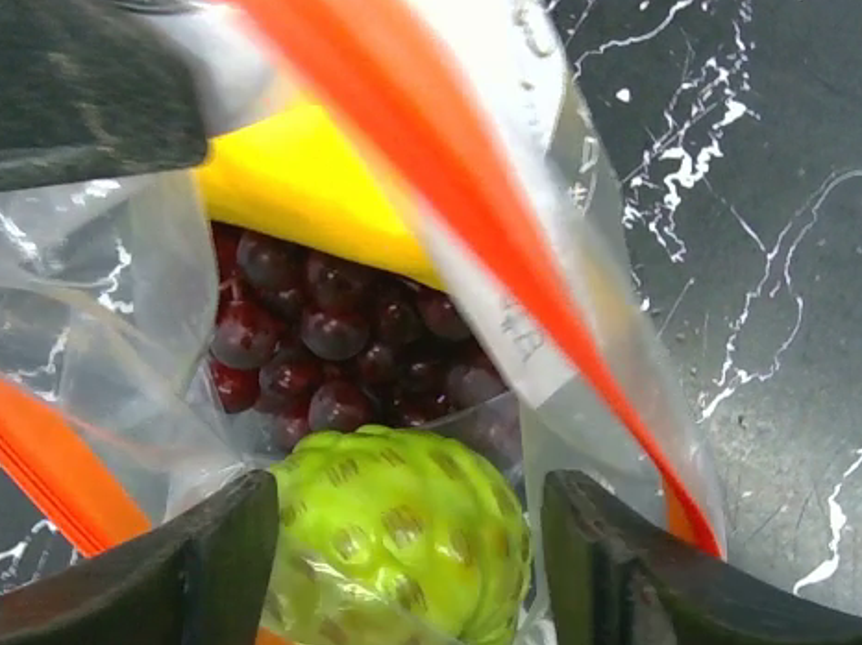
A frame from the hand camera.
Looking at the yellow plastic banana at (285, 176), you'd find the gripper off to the right in this shot.
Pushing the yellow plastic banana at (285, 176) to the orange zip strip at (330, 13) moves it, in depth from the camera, closer
